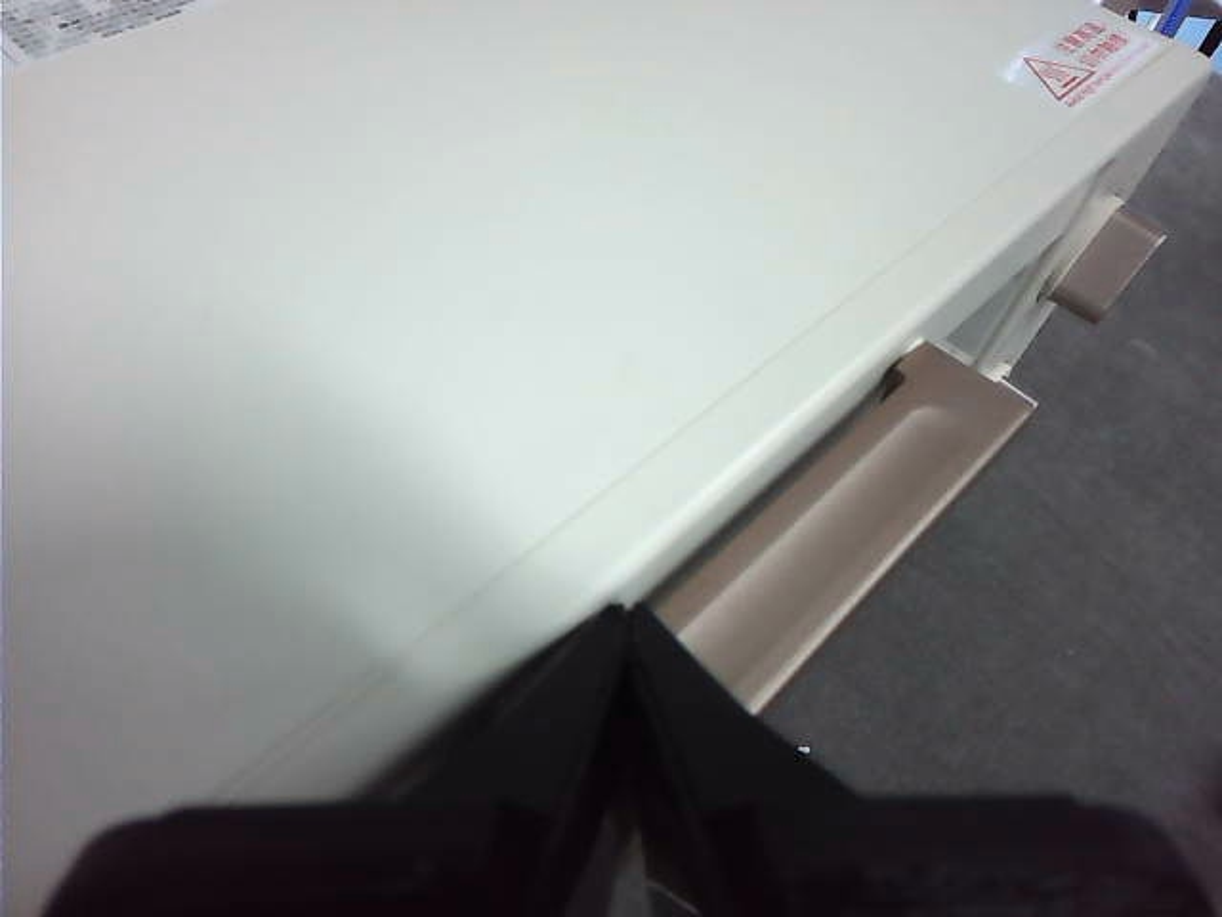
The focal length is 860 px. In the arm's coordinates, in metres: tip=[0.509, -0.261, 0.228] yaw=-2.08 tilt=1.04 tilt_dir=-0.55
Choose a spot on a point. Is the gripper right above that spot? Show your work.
Point: pixel (627, 614)
Going straight down, the gripper lands at: (632, 667)
Gap right in the picture ≈ -0.001 m
Gap up in the picture ≈ 0.008 m
Picture right, in the arm's axes = (cos(yaw), sin(yaw)) = (cos(-2.08), sin(-2.08)) = (-0.487, -0.873)
Picture up, in the arm's axes = (-sin(yaw), cos(yaw)) = (0.873, -0.487)
Move = gap right × picture right + gap up × picture up = -0.001 × (-0.487, -0.873) + 0.008 × (0.873, -0.487) = (0.007, -0.003) m
Target = tip + move = (0.509, -0.261) + (0.007, -0.003) = (0.516, -0.264) m
Distance to move = √(0.007² + (-0.003)²) = 0.008 m
Lined up (within 0.02 m)? 0.008 < 0.02, so yes
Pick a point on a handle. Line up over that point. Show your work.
Handle: pixel (839, 533)
Going straight down, the gripper lands at: (632, 667)
Gap right in the picture ≈ 0.039 m
Gap up in the picture ≈ 0.033 m
Picture right, in the arm's axes = (cos(yaw), sin(yaw)) = (cos(-2.08), sin(-2.08)) = (-0.487, -0.873)
Picture up, in the arm's axes = (-sin(yaw), cos(yaw)) = (0.873, -0.487)
Move = gap right × picture right + gap up × picture up = 0.039 × (-0.487, -0.873) + 0.033 × (0.873, -0.487) = (0.010, -0.050) m
Target = tip + move = (0.509, -0.261) + (0.010, -0.050) = (0.519, -0.311) m
Distance to move = √(0.010² + (-0.050)²) = 0.051 m
Lined up already (within 0.02 m)? 0.051 ≥ 0.02, so no
